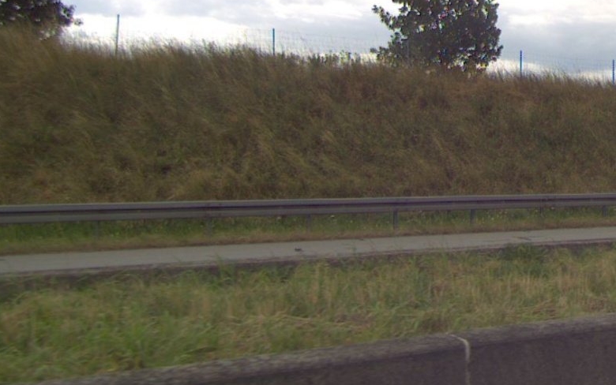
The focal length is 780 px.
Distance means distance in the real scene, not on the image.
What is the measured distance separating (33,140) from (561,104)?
56.2ft

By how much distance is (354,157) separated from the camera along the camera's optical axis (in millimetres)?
22248

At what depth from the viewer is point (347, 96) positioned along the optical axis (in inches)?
974

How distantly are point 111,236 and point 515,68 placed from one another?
756 inches

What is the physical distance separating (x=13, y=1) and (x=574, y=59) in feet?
68.2

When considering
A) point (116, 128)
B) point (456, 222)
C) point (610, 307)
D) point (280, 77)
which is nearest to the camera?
point (610, 307)

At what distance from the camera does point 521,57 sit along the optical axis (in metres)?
29.8

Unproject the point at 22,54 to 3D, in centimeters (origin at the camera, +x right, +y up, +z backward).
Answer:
(-760, 366, -2289)

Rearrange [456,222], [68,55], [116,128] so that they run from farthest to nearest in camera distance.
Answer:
1. [68,55]
2. [116,128]
3. [456,222]

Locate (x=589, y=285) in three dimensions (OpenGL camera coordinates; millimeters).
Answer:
(1361, -446, -3637)

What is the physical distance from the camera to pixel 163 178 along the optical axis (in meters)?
20.1

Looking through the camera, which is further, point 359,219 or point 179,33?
point 179,33

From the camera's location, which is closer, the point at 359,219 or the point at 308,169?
the point at 359,219

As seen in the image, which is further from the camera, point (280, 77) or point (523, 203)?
point (280, 77)

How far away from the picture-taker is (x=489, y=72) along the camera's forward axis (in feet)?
97.7

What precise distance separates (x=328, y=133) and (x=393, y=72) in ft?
18.7

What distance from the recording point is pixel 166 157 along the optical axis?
20.6 m

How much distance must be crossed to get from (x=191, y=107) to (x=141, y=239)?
335 inches

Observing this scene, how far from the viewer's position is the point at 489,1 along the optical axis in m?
31.6

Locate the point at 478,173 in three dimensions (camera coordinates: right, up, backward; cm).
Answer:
(507, 53, -2257)

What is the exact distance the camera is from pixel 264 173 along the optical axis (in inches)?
811

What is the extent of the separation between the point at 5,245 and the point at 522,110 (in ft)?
55.2

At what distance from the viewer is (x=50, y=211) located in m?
14.7
